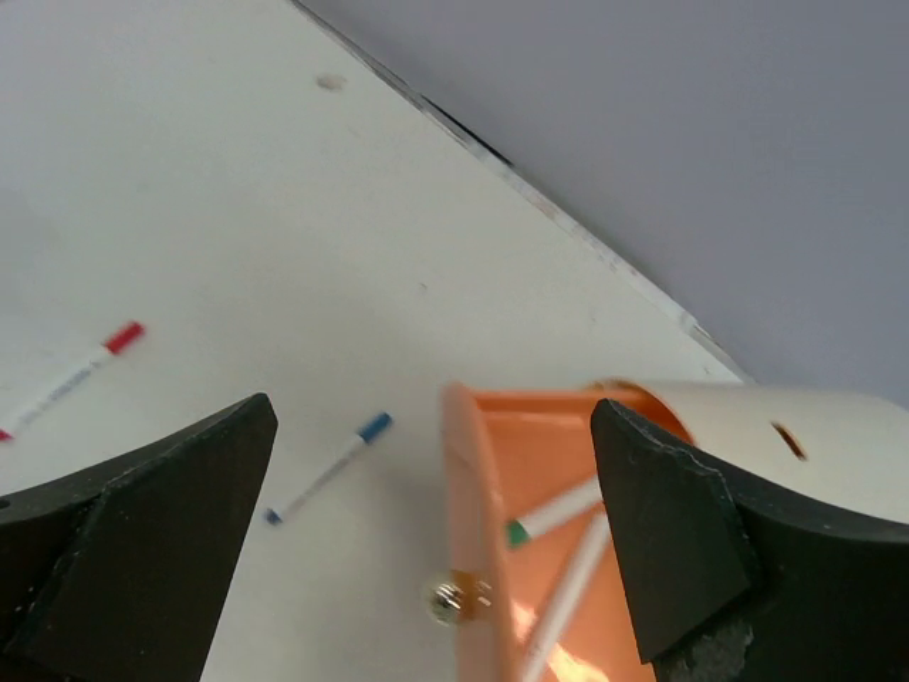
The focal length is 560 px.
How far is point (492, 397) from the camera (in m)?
0.28
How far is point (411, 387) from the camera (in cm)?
48.9
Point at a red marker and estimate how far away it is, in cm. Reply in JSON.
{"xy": [121, 340], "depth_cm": 44.3}
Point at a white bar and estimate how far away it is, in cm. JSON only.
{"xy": [575, 578], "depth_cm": 27.3}
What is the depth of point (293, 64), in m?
0.61
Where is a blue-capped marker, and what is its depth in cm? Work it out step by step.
Position in the image: (276, 515)
Edge pixels: (269, 522), (389, 416)
Apparent size = sqrt((389 - 269)^2 + (522 - 416)^2) = 160 px
Real size ≈ 12.4 cm
Depth = focal length * real size / apparent size = 560 * 12.4 / 160 = 43.4 cm
